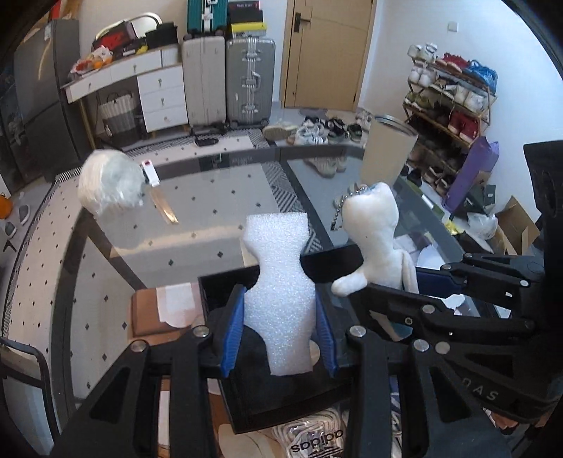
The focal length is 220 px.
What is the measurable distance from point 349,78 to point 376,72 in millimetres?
322

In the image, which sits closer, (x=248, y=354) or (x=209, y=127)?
(x=248, y=354)

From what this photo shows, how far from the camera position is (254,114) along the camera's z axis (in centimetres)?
147.6

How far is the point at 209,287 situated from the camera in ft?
0.540

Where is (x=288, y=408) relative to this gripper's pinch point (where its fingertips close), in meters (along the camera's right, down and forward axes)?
(0.008, 0.111, 0.008)

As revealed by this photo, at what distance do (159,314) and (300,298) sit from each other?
17.9cm

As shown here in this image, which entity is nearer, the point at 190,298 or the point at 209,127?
the point at 190,298

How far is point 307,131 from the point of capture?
1.273m

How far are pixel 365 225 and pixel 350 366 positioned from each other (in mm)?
80

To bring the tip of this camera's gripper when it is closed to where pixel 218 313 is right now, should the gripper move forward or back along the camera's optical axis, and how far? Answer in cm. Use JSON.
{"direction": "back", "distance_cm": 3.9}

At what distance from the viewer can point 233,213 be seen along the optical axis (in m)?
0.325

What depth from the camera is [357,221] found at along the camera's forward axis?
121 mm

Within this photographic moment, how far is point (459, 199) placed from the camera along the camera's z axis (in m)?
1.005

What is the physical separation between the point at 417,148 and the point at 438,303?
182.3cm

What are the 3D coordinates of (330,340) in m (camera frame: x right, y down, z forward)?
(0.020, 0.042, 0.076)

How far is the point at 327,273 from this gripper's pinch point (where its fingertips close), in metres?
0.101

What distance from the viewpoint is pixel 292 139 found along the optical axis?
1.329m

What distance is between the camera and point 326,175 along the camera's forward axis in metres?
0.423

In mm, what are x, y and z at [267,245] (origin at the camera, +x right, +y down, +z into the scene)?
(-7, 6, 119)

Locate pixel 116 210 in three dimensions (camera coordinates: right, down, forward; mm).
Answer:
(-259, -37, 270)

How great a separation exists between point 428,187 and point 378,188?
1.549 metres

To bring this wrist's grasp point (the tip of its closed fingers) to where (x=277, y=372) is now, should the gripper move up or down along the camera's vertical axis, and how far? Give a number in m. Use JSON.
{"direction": "down", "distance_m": 0.040}

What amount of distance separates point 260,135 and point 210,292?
1.513 metres

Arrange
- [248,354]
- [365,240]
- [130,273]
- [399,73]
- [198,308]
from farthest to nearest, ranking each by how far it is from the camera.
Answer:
[399,73] > [130,273] > [198,308] > [248,354] > [365,240]

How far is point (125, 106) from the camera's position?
1.112 metres

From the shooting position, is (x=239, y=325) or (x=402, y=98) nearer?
(x=239, y=325)

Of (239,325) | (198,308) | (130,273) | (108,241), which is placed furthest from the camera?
(108,241)
